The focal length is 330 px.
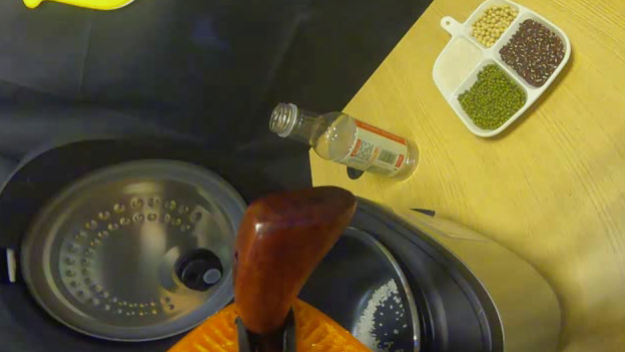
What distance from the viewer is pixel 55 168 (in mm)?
140

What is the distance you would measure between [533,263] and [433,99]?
281 mm

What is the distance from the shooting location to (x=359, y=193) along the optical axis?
0.522 metres

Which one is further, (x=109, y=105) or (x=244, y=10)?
(x=109, y=105)

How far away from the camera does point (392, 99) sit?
1.666 feet

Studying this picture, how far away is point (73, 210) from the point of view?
0.540ft

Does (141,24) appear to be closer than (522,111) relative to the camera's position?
No

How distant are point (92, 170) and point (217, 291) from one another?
14.5 cm

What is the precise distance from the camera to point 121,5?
415mm

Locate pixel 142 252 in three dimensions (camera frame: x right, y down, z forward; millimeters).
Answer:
(-122, 65, 207)

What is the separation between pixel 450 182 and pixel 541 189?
0.124 meters

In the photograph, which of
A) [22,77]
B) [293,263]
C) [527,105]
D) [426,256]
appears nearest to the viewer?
[293,263]

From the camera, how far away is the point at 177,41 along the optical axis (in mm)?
498

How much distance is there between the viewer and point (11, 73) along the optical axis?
484mm

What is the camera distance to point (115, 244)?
193 mm

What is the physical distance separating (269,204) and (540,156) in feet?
0.948

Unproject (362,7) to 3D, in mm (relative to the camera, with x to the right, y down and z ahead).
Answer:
(96, -324, 482)

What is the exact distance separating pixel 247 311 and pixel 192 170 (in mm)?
118

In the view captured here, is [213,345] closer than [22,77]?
Yes

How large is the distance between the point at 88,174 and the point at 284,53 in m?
0.464

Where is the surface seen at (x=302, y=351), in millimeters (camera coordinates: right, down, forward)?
(-1, 69, 97)

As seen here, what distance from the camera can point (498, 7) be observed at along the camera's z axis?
29.9 cm

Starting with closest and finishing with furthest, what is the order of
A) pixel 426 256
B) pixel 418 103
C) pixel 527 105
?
pixel 426 256
pixel 527 105
pixel 418 103
